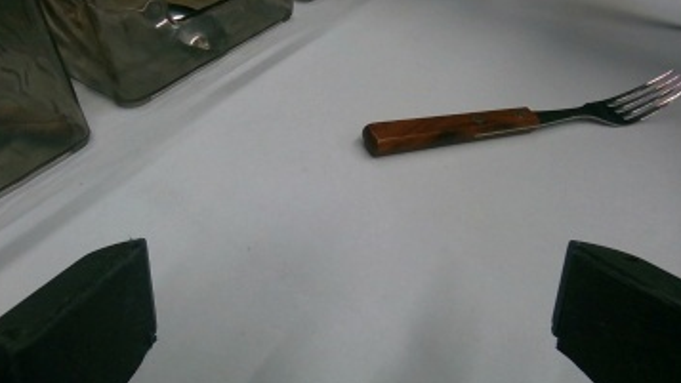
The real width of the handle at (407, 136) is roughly 16 millimeters.
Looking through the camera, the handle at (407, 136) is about 201 millimeters away.
